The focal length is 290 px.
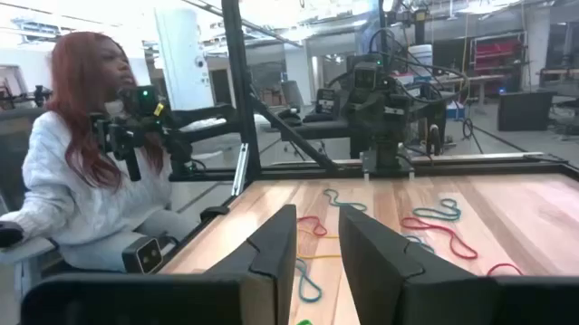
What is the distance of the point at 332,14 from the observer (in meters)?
4.08

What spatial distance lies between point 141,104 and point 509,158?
947 mm

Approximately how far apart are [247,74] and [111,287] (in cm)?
77.4

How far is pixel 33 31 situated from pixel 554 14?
6.37 metres

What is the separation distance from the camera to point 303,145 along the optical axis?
0.78 m

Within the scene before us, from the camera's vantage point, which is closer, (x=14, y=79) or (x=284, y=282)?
(x=284, y=282)

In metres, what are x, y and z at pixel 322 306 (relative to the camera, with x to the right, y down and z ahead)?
(0.038, 0.169, 0.343)

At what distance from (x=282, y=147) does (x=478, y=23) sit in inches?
166.50

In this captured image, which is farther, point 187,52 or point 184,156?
point 187,52

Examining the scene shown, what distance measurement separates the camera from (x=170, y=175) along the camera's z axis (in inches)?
35.74

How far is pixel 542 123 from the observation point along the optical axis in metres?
3.58

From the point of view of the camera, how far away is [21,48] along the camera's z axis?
11.440ft

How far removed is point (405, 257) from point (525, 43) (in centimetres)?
493.9

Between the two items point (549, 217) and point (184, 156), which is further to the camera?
point (184, 156)

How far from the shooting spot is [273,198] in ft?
2.24

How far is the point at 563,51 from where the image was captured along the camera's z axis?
140.61 inches

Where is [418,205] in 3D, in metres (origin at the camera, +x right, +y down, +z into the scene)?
(0.250, 0.083, 0.569)

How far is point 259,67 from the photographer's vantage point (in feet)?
14.01

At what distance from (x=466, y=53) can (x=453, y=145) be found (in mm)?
1510

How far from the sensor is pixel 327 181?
0.76m

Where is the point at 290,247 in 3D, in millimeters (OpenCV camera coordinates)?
(0, 23, 80)

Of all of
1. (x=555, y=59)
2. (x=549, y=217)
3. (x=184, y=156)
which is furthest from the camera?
(x=555, y=59)

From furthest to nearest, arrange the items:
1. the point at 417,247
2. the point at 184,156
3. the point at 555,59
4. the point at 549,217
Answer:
1. the point at 555,59
2. the point at 184,156
3. the point at 549,217
4. the point at 417,247
